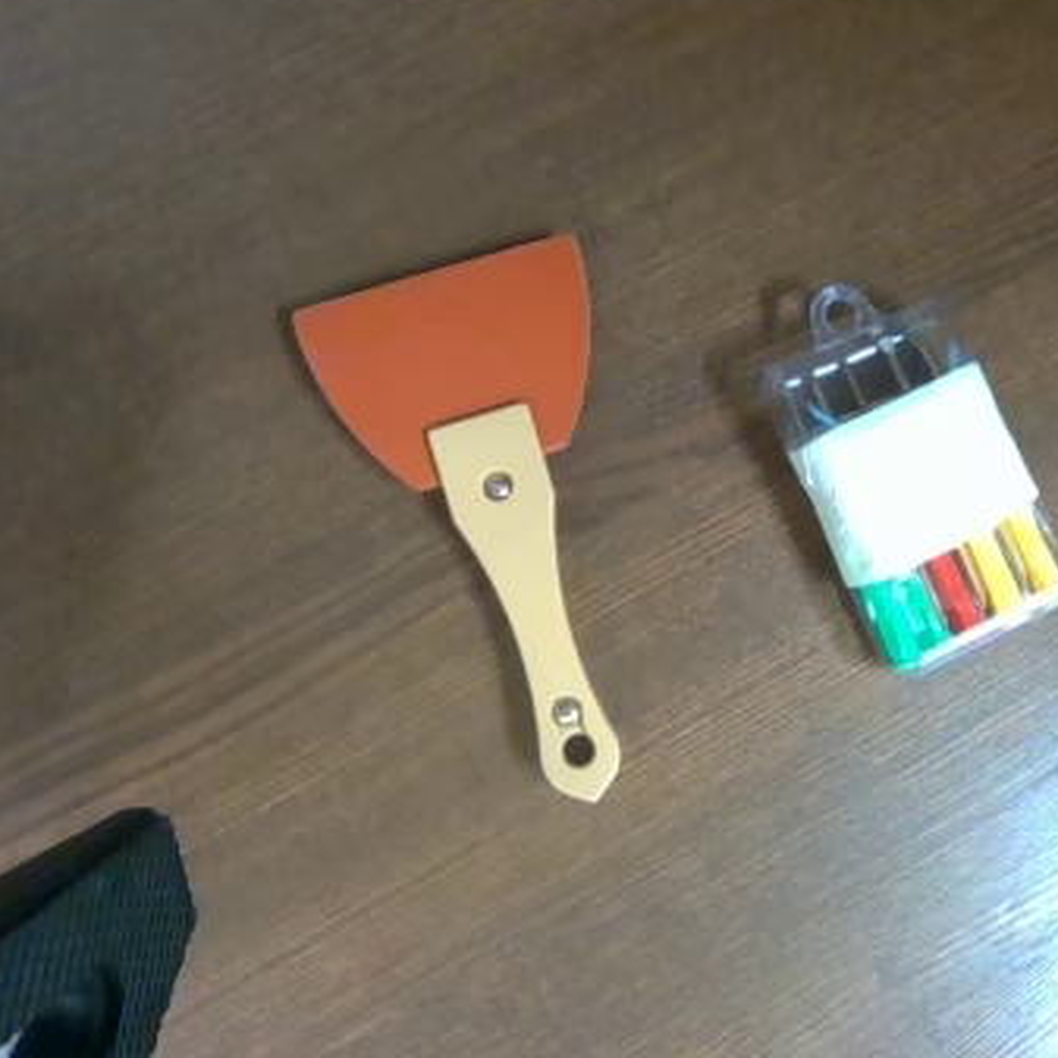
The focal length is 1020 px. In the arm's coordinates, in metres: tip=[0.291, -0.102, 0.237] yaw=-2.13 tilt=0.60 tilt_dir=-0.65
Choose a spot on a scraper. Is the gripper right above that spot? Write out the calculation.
Scraper: pixel (444, 353)
Where the gripper would land: (617, 717)
Gap right in the image ~ -0.060 m
Gap up in the image ~ 0.119 m
Image right, in the arm's axes = (cos(yaw), sin(yaw)) = (cos(-2.13), sin(-2.13)) = (-0.531, -0.848)
Image up, in the arm's axes = (-sin(yaw), cos(yaw)) = (0.848, -0.531)
Move = gap right * image right + gap up * image up = -0.060 * (-0.531, -0.848) + 0.119 * (0.848, -0.531) = (0.133, -0.012) m
Goal = tip + move = (0.291, -0.102) + (0.133, -0.012) = (0.424, -0.114) m
Distance to move = sqrt(0.133**2 + (-0.012)**2) = 0.134 m
Lined up (within 0.02 m)? 0.134 >= 0.02, so no
